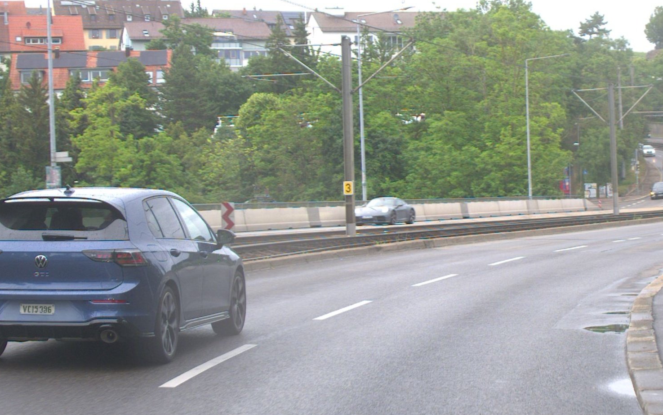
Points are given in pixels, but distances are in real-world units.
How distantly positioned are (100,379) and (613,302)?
935 centimetres

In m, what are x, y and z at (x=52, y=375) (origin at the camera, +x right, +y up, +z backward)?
(-2.17, -1.29, -11.97)

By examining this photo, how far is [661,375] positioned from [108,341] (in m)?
4.19

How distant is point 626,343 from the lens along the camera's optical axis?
1456 centimetres

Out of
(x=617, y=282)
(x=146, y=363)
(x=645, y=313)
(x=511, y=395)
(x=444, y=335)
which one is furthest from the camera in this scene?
(x=617, y=282)

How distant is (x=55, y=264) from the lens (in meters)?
11.5

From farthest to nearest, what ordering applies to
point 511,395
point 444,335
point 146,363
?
point 444,335 > point 146,363 > point 511,395

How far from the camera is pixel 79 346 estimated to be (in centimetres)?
1154

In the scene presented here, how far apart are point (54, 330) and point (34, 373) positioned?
50cm

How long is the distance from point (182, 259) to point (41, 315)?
1622mm

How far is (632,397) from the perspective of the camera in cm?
1099

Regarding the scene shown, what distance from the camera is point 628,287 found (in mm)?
21917

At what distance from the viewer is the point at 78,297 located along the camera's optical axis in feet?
37.7

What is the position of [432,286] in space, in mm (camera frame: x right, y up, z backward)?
(1483, -1140, -22574)

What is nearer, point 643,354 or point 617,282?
point 643,354

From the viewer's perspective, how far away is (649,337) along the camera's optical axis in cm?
1436

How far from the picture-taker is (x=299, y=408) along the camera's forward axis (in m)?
10.5

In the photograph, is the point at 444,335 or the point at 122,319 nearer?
the point at 122,319

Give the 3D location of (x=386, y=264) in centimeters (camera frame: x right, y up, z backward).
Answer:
(100, -104, -2820)

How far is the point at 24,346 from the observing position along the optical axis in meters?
11.6

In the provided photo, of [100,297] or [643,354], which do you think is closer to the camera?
[100,297]

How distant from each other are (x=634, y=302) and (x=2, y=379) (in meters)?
9.83

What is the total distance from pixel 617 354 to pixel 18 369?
5180mm
